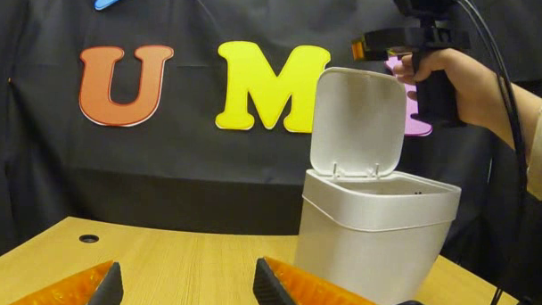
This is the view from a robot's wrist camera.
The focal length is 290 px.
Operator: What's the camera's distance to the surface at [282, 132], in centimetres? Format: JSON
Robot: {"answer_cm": 81.1}
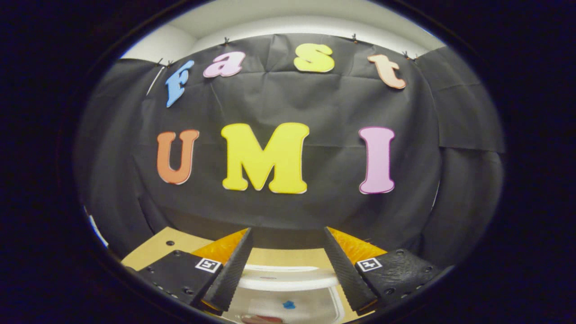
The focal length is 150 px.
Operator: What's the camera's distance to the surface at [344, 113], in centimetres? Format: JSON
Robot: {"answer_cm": 51.5}
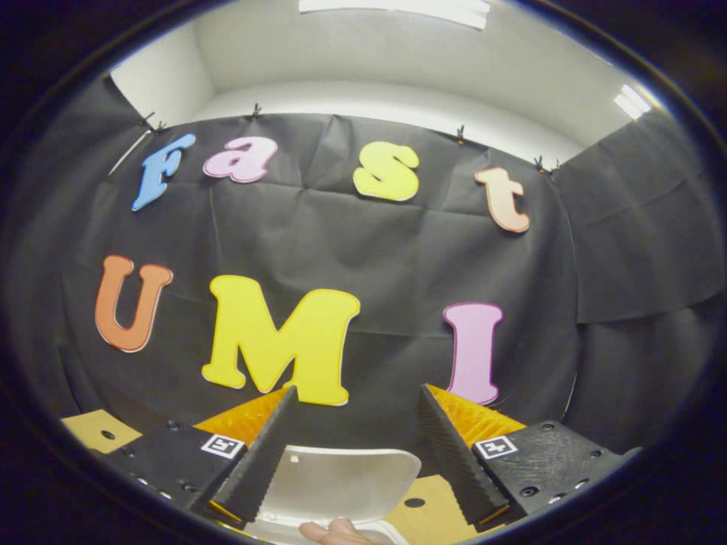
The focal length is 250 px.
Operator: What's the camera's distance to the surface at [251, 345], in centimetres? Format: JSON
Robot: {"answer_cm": 47.4}
